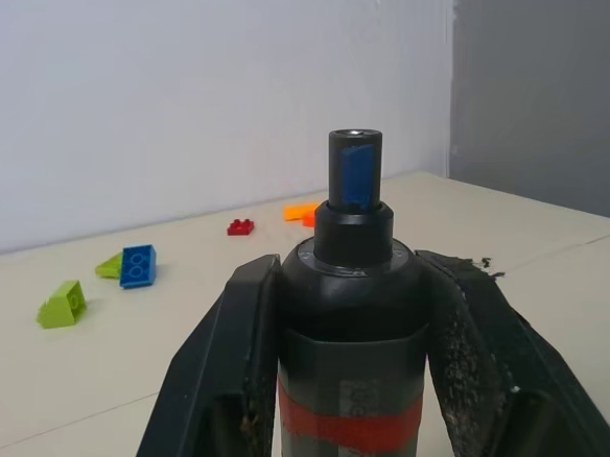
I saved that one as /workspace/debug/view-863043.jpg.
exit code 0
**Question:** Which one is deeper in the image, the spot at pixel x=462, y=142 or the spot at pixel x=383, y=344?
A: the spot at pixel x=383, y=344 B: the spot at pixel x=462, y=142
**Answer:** B

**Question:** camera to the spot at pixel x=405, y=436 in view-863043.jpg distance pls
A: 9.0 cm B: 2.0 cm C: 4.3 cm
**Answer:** A

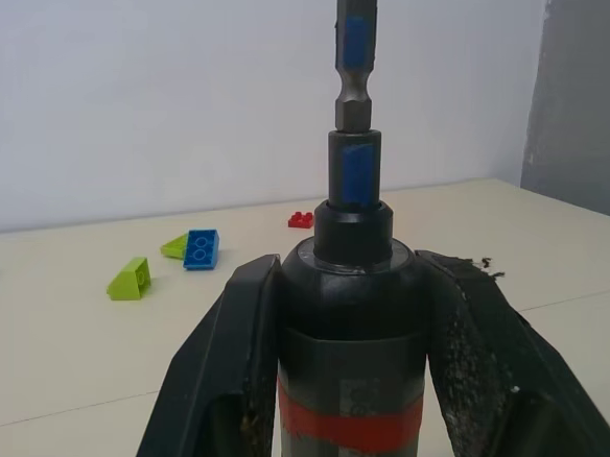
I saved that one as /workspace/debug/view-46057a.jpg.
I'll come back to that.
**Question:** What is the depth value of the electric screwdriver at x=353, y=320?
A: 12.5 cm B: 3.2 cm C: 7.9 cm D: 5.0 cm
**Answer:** C

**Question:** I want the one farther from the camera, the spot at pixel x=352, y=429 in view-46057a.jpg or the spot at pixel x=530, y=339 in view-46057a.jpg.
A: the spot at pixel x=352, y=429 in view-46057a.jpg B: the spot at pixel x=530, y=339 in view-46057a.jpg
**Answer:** A

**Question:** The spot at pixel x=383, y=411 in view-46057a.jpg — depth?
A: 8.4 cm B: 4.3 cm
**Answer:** A

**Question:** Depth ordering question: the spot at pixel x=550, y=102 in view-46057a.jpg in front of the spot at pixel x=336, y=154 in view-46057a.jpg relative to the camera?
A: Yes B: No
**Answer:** B

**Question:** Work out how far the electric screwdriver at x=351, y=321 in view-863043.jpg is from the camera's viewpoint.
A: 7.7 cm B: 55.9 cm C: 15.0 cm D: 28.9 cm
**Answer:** A

